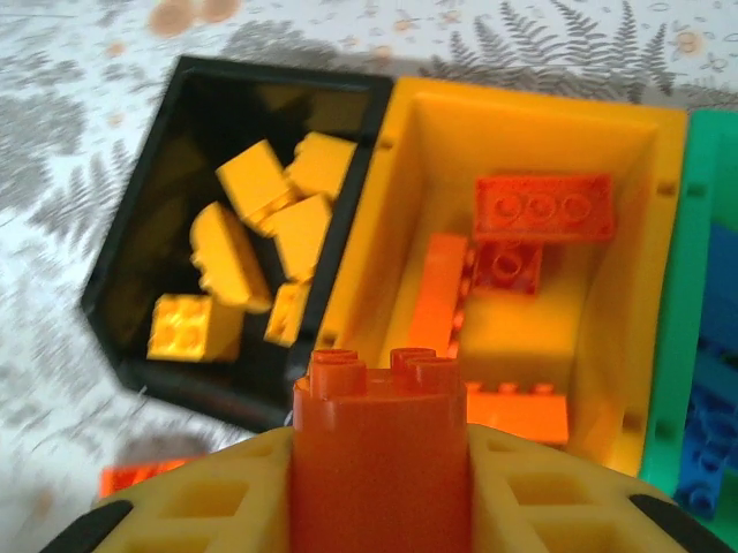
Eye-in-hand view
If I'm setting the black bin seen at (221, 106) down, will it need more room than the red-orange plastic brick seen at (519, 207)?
yes

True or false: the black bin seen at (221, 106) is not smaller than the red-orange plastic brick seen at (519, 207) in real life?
true

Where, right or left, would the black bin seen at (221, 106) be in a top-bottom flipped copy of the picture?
left

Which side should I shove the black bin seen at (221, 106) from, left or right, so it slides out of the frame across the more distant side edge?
left

